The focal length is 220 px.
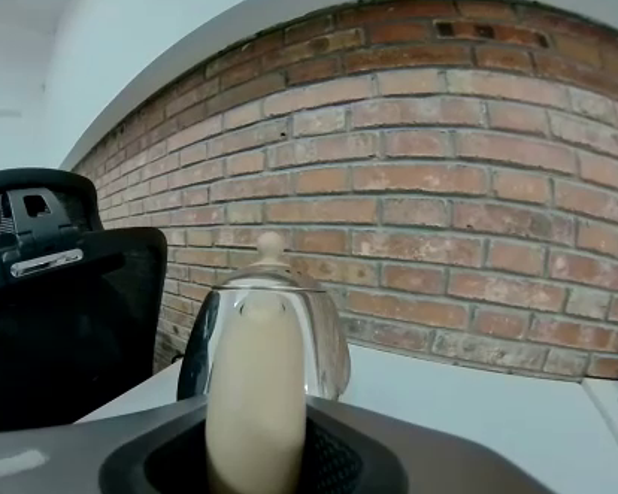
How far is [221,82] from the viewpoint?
0.510 metres

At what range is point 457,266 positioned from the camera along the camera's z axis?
0.378m

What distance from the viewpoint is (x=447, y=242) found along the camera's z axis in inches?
15.05

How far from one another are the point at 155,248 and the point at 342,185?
1.256 ft

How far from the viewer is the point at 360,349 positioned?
0.438m

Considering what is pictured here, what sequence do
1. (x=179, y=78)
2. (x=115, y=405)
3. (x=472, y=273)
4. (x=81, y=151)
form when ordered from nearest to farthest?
(x=115, y=405), (x=472, y=273), (x=179, y=78), (x=81, y=151)

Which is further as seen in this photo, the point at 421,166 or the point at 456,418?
the point at 421,166

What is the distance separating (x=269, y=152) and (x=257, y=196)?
0.328ft

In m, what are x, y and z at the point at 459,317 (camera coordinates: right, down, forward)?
(0.281, 0.118, 0.381)

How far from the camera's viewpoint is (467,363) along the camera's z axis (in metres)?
0.375

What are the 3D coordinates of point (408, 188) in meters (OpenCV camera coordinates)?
(0.175, -0.104, 0.398)

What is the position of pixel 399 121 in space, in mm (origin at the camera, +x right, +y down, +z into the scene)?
(166, -225, 388)

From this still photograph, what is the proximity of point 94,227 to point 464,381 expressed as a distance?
0.735 metres

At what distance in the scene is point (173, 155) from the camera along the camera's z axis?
0.604m

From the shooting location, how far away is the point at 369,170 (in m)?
0.419

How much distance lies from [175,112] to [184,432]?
0.804 meters

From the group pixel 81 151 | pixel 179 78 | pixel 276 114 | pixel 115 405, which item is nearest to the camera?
pixel 115 405

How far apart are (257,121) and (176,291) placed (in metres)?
0.584

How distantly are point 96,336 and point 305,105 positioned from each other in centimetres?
60.0

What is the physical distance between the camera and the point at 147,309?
0.375 metres

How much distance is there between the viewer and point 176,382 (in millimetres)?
292

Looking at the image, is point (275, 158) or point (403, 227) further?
point (275, 158)

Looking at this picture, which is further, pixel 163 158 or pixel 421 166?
pixel 163 158
